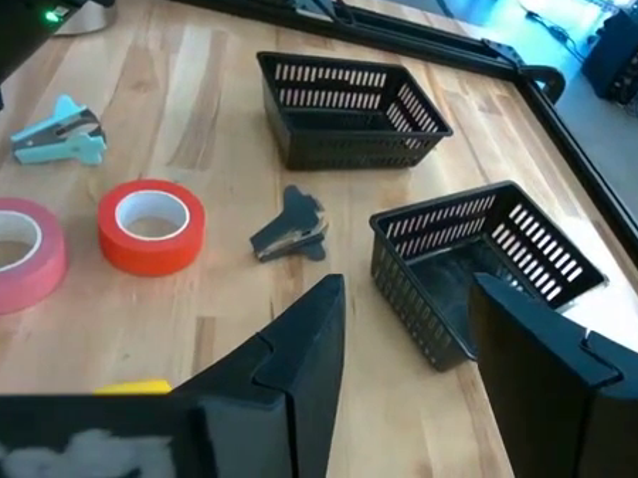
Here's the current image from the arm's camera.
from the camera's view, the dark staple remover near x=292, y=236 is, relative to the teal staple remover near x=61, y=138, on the right.
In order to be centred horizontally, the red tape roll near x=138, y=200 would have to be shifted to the right.
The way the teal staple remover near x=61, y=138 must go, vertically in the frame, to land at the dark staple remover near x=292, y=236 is down.
